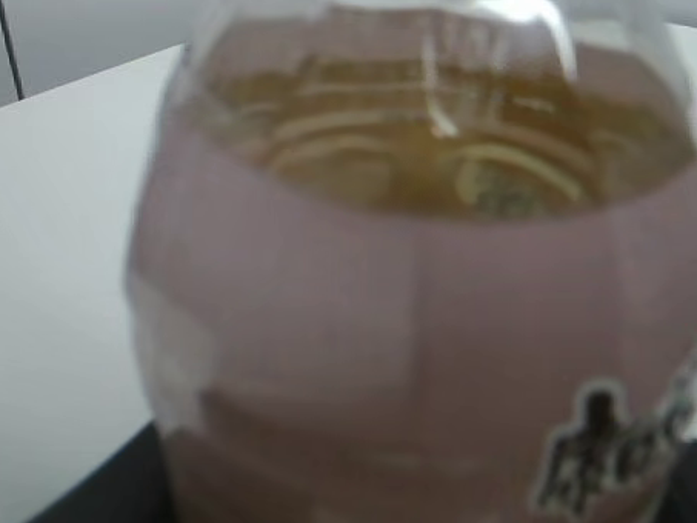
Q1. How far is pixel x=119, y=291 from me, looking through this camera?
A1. 30.1 centimeters

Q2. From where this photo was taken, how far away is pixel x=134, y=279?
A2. 29.9 centimeters

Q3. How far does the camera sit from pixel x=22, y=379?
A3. 26.6 centimeters

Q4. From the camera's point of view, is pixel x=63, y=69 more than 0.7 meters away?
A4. nope

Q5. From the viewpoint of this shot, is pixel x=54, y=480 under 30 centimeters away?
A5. yep

